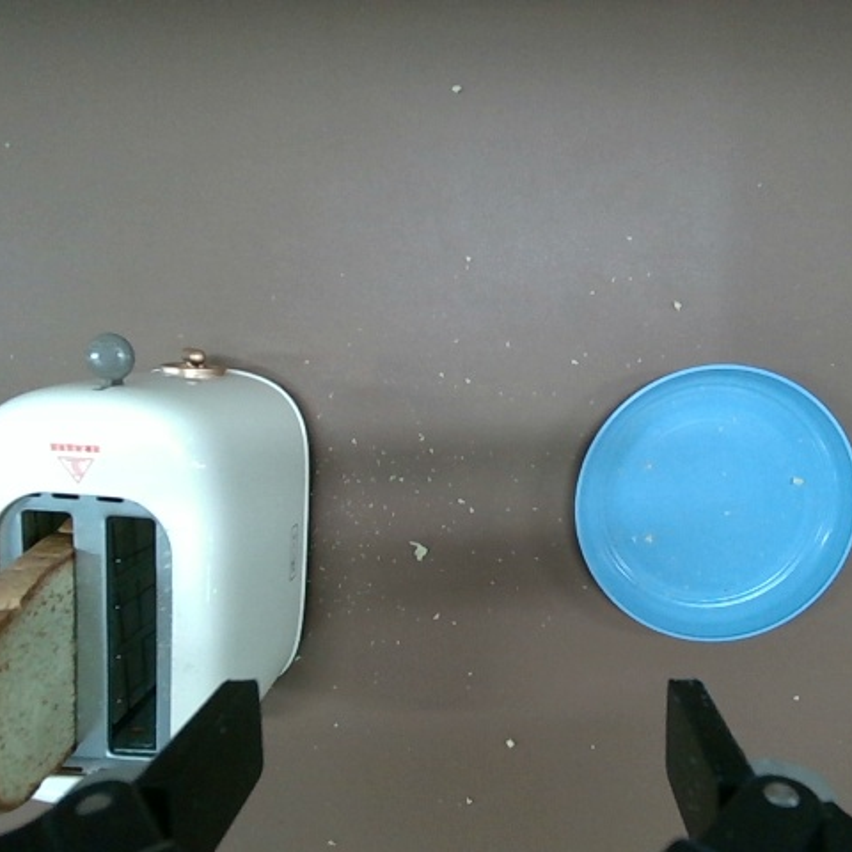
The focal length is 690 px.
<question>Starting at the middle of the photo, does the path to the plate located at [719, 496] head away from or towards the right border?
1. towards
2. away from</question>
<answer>1. towards</answer>
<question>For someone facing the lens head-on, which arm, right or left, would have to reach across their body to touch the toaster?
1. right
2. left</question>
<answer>2. left</answer>
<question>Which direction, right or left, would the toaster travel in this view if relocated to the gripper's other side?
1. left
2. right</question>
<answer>2. right</answer>
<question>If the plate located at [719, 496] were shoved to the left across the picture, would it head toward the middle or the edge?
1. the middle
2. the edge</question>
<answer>1. the middle</answer>
